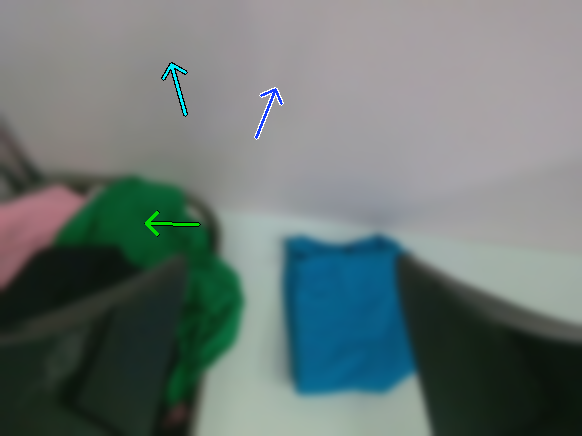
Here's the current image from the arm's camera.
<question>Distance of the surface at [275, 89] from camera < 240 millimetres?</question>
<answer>No</answer>
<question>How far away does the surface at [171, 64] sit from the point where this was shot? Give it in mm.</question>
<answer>It's roughly 305 millimetres from the lens.</answer>
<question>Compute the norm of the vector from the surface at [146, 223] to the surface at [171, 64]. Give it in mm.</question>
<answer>They're about 227 millimetres apart.</answer>
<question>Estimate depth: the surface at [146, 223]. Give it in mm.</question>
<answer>It's about 463 millimetres away.</answer>
